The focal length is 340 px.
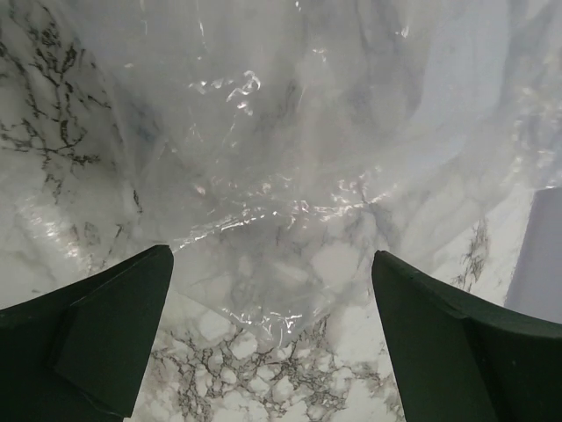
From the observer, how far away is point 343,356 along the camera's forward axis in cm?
35.4

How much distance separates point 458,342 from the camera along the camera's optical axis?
0.073 m

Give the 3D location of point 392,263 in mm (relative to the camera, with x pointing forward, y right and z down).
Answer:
(123, 39, 17)

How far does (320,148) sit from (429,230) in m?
0.162

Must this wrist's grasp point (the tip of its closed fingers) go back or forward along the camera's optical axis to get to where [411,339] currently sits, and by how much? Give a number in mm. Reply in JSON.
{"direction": "back", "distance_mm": 48}

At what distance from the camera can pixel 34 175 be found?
14.8 cm

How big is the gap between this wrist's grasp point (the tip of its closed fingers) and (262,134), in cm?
7.5

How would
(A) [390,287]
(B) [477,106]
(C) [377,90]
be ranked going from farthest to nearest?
(B) [477,106] → (C) [377,90] → (A) [390,287]

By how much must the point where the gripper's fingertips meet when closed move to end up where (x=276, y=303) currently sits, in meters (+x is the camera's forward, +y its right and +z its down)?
(0.115, 0.001, 0.049)

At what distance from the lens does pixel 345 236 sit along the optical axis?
264 millimetres

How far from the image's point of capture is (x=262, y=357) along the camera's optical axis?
11.40 inches

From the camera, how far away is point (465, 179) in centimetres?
30.3

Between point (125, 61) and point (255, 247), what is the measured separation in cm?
12.9

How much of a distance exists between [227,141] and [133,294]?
0.321ft

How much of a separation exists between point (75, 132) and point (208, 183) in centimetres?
6.6

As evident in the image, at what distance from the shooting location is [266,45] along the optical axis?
0.167 metres

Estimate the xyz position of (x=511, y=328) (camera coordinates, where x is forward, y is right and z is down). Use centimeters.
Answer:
(7.0, 4.7, 2.3)

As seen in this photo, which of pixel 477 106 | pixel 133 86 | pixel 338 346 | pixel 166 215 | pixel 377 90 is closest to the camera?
pixel 133 86

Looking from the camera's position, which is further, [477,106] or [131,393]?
[477,106]

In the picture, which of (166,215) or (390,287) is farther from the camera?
(166,215)

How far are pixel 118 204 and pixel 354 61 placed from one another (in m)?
0.149

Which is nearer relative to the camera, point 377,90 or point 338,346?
point 377,90

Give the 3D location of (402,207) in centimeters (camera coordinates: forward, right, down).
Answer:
(27.9, 9.7, -0.7)

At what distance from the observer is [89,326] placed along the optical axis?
8.7cm

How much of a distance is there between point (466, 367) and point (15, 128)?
6.84 inches

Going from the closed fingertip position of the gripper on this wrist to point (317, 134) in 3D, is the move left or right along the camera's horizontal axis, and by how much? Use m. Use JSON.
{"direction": "right", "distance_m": 0.027}

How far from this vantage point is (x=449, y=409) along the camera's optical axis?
7.8cm
